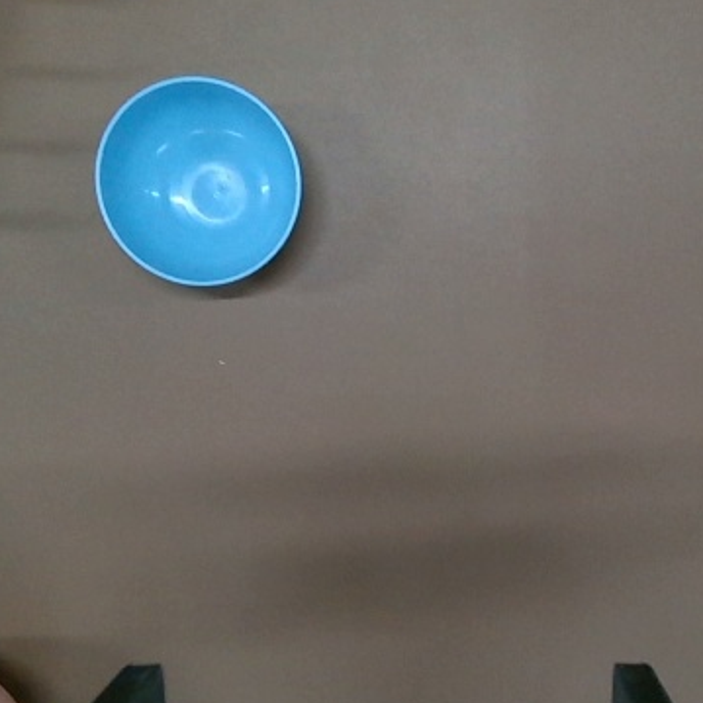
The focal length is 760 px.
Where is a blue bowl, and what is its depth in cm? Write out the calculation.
Position in the image: (200, 175)
Edges: (198, 77), (198, 284)
Span in pixels = 284 - 77 = 207 px
Real span ≈ 13.4 cm
Distance from the camera = focal length × real span / span in pixels = 760 × 13.4 / 207 = 49.2 cm
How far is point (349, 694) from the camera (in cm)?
61.0
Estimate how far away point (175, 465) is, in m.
0.576
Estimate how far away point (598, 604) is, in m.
0.607
